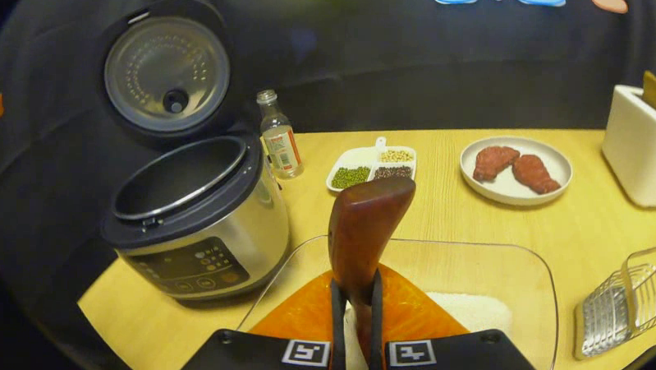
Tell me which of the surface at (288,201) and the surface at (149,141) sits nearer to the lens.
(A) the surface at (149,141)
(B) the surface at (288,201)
(A) the surface at (149,141)
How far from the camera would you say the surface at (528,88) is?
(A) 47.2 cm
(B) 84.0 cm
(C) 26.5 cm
(A) 47.2 cm
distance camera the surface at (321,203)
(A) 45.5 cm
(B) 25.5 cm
(A) 45.5 cm
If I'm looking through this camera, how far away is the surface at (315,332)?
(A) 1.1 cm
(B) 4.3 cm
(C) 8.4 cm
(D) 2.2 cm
(C) 8.4 cm
